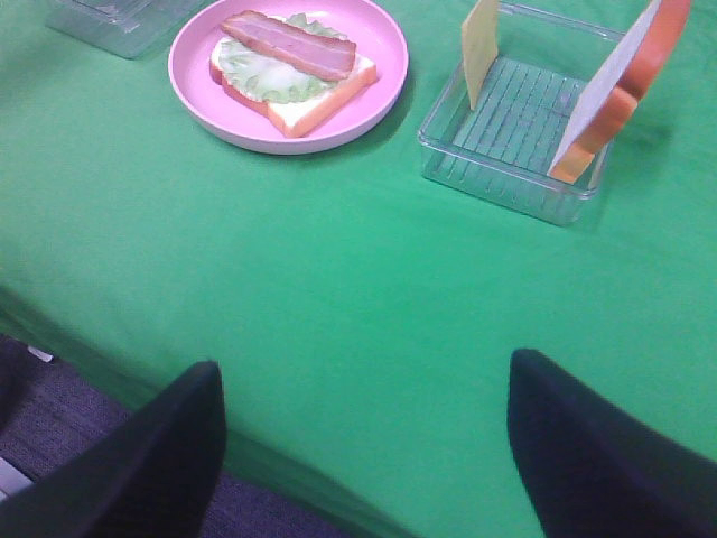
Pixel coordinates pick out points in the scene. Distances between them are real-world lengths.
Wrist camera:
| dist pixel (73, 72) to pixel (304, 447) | 40 cm. |
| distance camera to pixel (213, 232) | 42 cm. |
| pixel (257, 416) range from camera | 35 cm. |
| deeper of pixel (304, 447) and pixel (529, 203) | Pixel (529, 203). |
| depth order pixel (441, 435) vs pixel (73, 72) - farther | Pixel (73, 72). |
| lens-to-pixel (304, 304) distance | 39 cm. |
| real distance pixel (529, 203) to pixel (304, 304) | 19 cm. |
